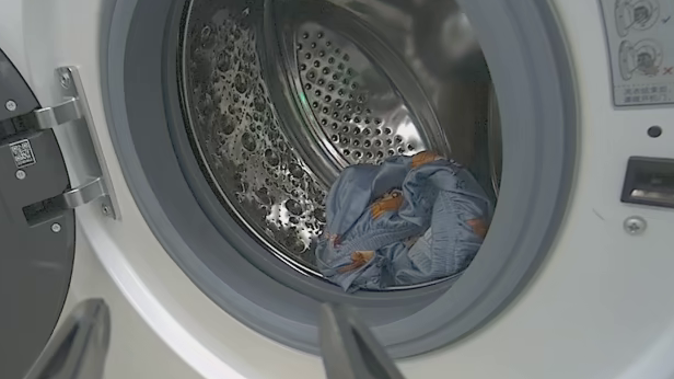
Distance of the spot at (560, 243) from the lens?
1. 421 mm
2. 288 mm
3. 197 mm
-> 2
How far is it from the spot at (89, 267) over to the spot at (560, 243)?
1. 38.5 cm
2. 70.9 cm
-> 1
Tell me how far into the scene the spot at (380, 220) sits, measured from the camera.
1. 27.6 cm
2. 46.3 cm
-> 2
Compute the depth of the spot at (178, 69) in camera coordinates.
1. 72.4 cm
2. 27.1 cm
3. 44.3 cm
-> 3
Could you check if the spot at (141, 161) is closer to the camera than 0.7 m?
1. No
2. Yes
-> 2
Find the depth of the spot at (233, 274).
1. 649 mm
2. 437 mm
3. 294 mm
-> 2
